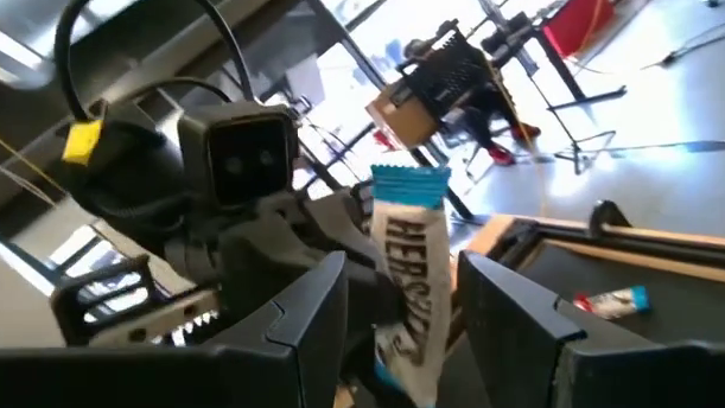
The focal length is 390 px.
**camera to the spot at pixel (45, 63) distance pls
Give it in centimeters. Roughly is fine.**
200cm

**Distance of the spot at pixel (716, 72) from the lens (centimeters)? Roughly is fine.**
212cm

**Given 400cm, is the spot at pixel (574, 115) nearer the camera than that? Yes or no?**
yes

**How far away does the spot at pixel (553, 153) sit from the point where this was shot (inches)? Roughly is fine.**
107in

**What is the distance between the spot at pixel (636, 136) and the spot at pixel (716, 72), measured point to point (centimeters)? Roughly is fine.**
56cm

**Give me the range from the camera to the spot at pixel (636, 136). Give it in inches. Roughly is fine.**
86in

